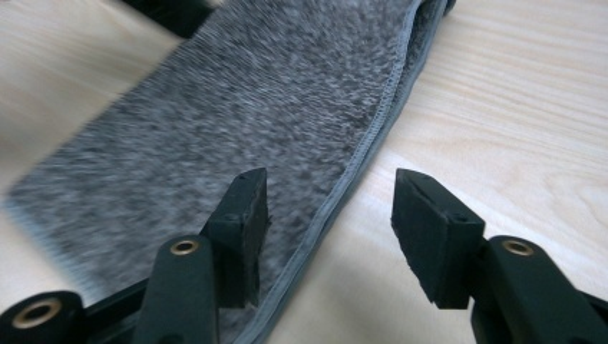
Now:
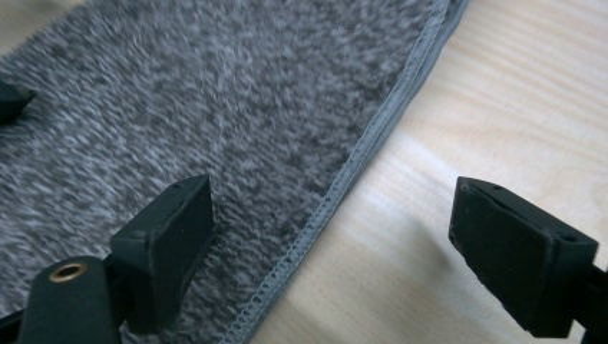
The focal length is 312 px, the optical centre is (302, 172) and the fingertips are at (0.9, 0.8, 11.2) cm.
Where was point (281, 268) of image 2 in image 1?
[299, 254]
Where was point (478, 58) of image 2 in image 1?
[443, 86]
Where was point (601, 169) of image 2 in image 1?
[550, 162]
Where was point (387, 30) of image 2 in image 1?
[366, 76]
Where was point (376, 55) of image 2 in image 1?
[359, 94]
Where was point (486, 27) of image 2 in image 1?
[448, 63]
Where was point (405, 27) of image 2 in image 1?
[378, 72]
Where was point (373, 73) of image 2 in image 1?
[358, 108]
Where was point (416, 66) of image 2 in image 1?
[389, 99]
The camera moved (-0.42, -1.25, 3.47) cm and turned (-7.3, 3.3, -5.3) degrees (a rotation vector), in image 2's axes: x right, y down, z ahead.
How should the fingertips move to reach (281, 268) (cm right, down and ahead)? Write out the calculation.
Same point in image 1: (299, 254)
Lens distortion: small
With the camera's turn undone = (299, 254) rotated by (7.3, -3.3, 5.3) degrees = (276, 211)
Disparity in y = 211 - 268 = -57 px
Pixels from centre = 211 - 172 = 39 px
Depth = (focal length * move down - pixels from centre * move ahead) / disparity = (312 * (-1.25) - 39 * 3.47) / (-57) = (-390 - 135.33) / (-57) = -525.33 / (-57) = 9.2 cm
Right of the camera = (x - centre x) * depth / focal length = (281 - 302) * 9.2 / 312 = -0.6 cm
Down from the camera = (y - centre y) * depth / focal length = (268 - 172) * 9.2 / 312 = 2.8 cm
Offset = (right, down, depth) - fingertips = (-0.6, 2.8, 9.2) - (0.9, 0.8, 11.2) = (-1.5, 2.0, -2.0) cm
Between the fingers? maybe
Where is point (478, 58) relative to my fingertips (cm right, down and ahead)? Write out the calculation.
Same point in image 1: (443, 86)
Lens distortion: small
With the camera's turn undone = (443, 86) rotated by (7.3, -3.3, 5.3) degrees = (436, 57)
Disparity in x = 436 - 478 = -42 px
Pixels from centre = 436 - 302 = 134 px
Depth = (focal length * move right - pixels from centre * move ahead) / disparity = (312 * (-0.42) - 134 * 3.47) / (-42) = (-131.04 - 464.98) / (-42) = -596.02 / (-42) = 14.2 cm
Right of the camera = (x - centre x) * depth / focal length = (478 - 302) * 14.2 / 312 = 8.0 cm
Down from the camera = (y - centre y) * depth / focal length = (58 - 172) * 14.2 / 312 = -5.2 cm
Offset = (right, down, depth) - fingertips = (8.0, -5.2, 14.2) - (0.9, 0.8, 11.2) = (7.1, -6.0, 3.0) cm
Between the fingers? no
